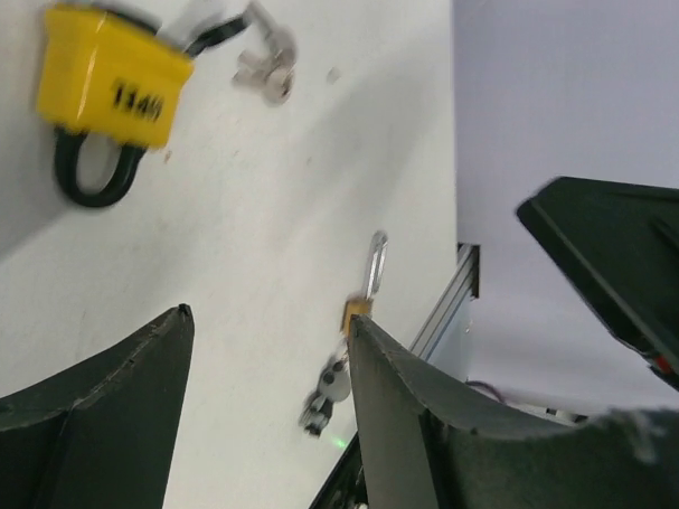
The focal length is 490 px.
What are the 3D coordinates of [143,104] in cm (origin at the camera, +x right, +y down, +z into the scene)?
(-6.6, -5.1, 15.8)

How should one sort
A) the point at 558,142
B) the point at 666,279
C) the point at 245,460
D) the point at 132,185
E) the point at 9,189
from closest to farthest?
the point at 9,189 < the point at 666,279 < the point at 132,185 < the point at 245,460 < the point at 558,142

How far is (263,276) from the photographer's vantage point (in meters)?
0.280

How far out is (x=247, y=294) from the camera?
0.272 meters

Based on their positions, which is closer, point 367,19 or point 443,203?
point 367,19

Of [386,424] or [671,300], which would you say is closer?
[386,424]

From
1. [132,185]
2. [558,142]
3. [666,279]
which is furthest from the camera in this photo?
[558,142]

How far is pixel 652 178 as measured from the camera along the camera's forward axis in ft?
1.580

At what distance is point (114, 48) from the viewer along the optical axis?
0.465ft

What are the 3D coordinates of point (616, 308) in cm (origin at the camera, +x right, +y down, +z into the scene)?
(13.0, 2.6, 24.2)

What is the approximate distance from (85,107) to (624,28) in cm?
43.2

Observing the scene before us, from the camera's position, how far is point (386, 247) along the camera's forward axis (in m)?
0.411

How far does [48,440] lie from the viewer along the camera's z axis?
58mm

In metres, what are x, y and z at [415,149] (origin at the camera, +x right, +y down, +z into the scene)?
(0.063, -0.088, 0.419)

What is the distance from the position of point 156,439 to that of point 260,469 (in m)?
0.246

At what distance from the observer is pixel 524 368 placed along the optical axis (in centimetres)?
74.2

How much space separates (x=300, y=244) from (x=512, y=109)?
308 millimetres

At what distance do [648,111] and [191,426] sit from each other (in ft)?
1.476

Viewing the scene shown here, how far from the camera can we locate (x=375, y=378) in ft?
0.335

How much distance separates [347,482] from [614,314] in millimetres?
310

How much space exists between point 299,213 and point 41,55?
169 mm

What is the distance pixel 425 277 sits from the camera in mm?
514
